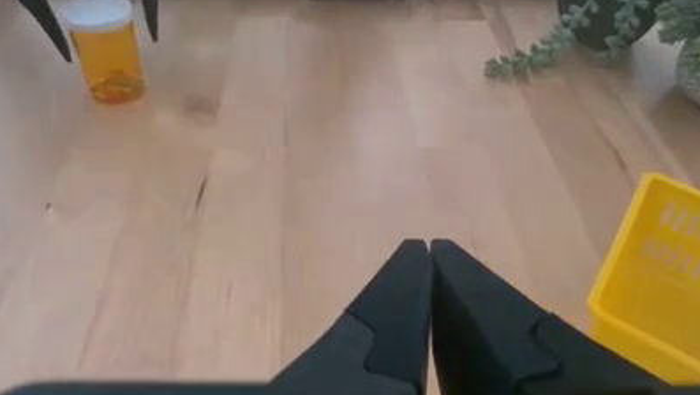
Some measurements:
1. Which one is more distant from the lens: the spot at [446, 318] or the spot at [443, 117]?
the spot at [443, 117]
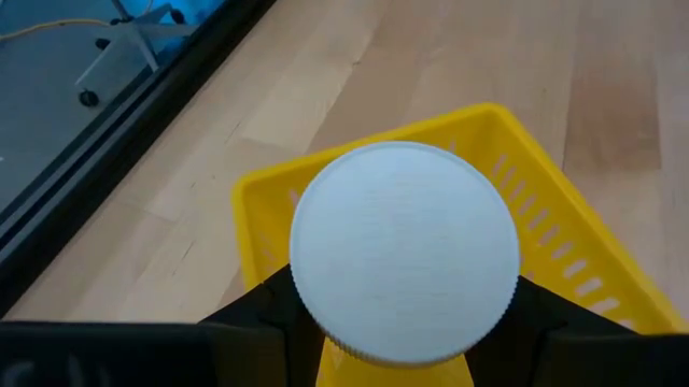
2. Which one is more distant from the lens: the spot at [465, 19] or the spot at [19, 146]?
the spot at [19, 146]
